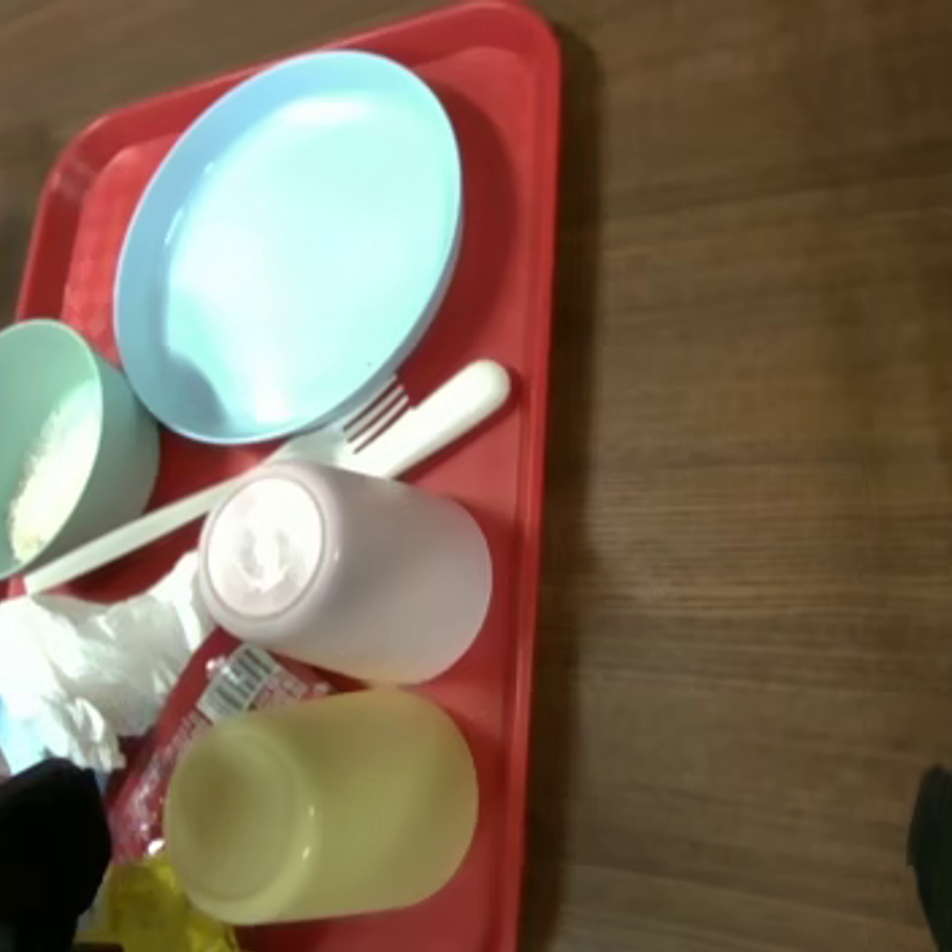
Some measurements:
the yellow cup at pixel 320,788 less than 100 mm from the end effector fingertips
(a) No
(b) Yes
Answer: (a) No
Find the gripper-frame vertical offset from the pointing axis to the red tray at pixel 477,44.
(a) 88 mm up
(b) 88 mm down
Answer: (a) 88 mm up
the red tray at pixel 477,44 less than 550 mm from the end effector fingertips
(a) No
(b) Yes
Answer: (b) Yes
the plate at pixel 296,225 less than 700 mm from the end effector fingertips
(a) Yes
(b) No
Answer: (a) Yes
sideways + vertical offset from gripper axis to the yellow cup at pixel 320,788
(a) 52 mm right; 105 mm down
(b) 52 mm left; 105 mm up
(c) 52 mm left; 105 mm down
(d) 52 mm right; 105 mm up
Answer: (c) 52 mm left; 105 mm down
